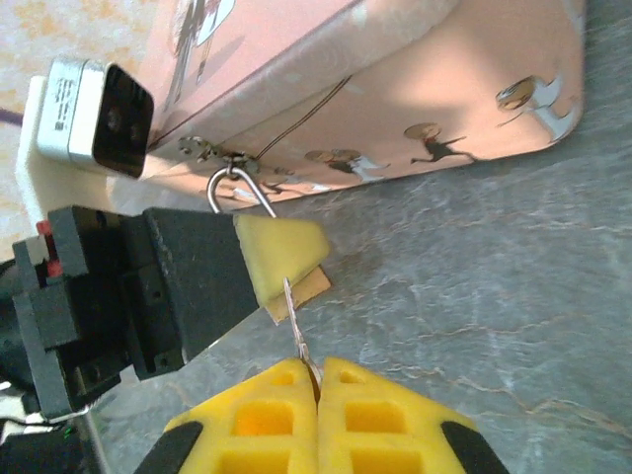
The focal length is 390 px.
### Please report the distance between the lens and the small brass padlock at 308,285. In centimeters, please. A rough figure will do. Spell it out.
sixteen centimetres

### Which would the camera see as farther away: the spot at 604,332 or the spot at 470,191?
the spot at 470,191

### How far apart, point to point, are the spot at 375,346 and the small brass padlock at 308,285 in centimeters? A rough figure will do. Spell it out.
four centimetres

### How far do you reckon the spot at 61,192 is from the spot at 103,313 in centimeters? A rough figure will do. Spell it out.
five centimetres

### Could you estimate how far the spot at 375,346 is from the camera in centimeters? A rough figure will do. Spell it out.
seventeen centimetres

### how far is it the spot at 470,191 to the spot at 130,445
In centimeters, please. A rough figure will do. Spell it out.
thirty-five centimetres

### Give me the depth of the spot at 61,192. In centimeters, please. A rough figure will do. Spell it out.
fifteen centimetres

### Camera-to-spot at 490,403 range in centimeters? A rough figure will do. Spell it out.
thirteen centimetres

